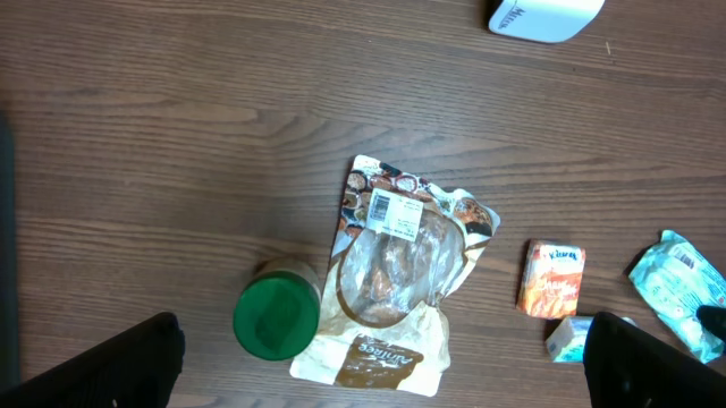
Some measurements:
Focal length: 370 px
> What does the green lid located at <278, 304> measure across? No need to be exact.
roughly 6 centimeters
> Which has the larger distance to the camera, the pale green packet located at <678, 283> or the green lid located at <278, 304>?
the pale green packet
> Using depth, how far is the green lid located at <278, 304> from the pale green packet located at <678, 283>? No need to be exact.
roughly 41 centimeters
